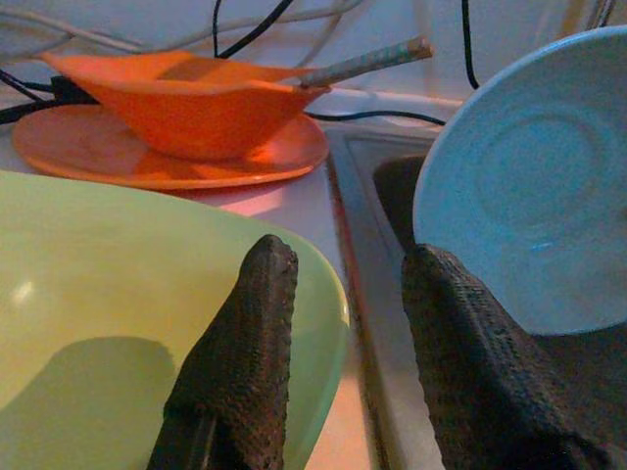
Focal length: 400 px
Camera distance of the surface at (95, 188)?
As far as I can tell, the surface at (95, 188) is 17.9 cm from the camera.
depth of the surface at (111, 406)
The camera depth at the surface at (111, 406) is 10.8 cm.
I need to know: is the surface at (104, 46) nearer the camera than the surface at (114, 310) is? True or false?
false
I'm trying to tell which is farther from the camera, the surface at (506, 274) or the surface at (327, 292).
Looking at the surface at (506, 274) and the surface at (327, 292), the one further back is the surface at (506, 274).
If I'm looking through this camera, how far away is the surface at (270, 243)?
The z-distance from the camera to the surface at (270, 243) is 9.2 cm.
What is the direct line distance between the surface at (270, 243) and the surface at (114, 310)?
The straight-line distance between the surface at (270, 243) and the surface at (114, 310) is 8.0 cm.
